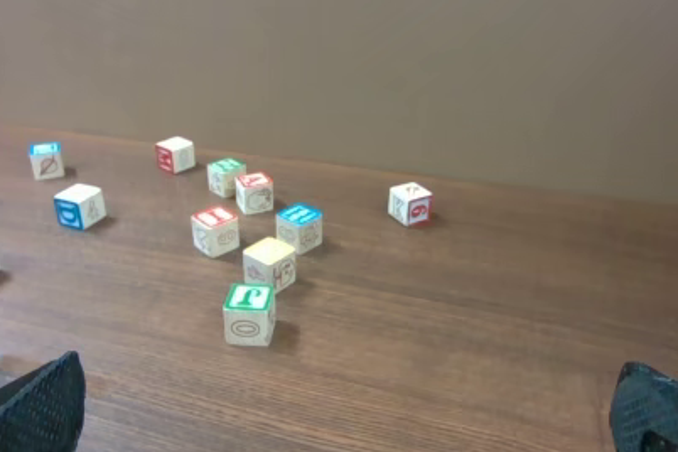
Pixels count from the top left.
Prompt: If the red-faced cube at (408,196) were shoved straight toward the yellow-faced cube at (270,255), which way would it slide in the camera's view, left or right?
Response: Left

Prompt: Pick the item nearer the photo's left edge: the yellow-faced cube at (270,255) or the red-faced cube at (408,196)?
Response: The yellow-faced cube

